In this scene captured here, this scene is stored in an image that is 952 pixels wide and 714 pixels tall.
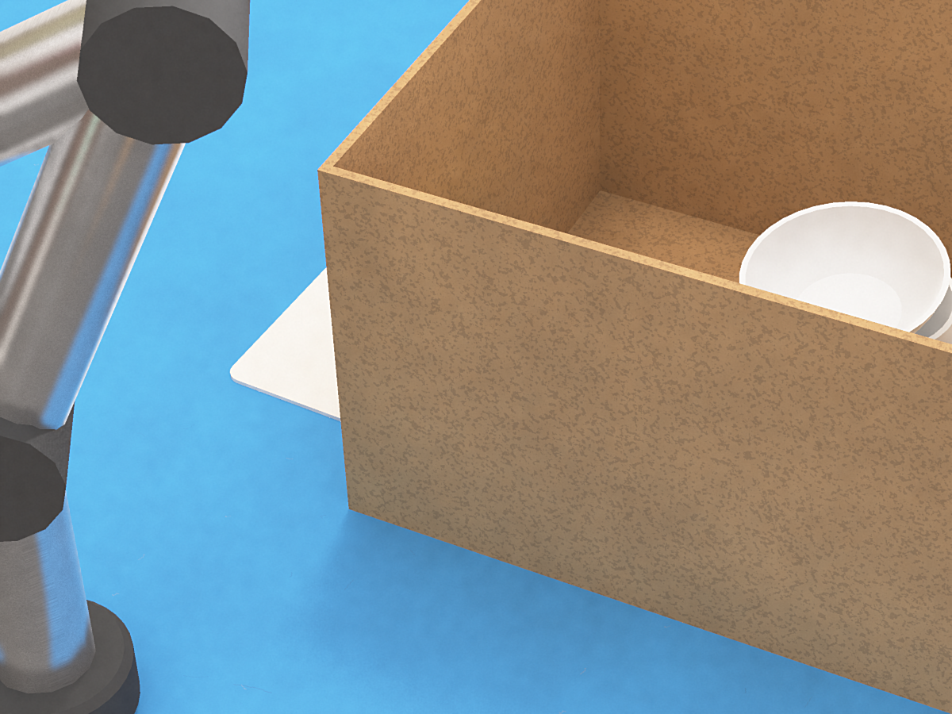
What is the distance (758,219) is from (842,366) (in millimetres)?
379

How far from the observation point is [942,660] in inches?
49.84

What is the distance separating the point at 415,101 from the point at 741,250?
295 millimetres

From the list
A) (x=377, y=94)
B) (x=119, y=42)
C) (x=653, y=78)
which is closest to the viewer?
(x=119, y=42)

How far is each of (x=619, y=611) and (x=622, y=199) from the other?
0.328 m

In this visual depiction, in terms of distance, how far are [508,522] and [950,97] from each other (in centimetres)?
33.3

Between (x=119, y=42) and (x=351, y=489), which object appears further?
(x=351, y=489)

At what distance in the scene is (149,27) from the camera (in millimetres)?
1016

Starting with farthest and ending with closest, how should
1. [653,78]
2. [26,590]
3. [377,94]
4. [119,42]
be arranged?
[377,94] → [653,78] → [26,590] → [119,42]

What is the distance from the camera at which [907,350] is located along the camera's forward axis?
115.8 centimetres

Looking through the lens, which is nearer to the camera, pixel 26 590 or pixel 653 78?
pixel 26 590

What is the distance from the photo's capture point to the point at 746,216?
1555mm

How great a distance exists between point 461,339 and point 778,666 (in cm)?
22.2

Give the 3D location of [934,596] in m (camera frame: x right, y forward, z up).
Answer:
(0.210, 1.242, -0.109)

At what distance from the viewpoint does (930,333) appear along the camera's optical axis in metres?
1.393

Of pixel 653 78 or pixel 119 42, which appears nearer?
pixel 119 42

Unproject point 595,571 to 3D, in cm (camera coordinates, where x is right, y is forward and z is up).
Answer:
(5.9, 134.3, -10.6)

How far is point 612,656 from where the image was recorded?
4.333 ft

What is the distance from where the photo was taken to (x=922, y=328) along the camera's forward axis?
1397 mm

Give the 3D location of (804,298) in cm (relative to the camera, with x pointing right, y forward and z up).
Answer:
(16.2, 134.2, 2.9)

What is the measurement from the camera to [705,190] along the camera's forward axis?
1.557m

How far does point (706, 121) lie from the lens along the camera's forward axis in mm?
1525

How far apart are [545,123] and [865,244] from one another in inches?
8.69
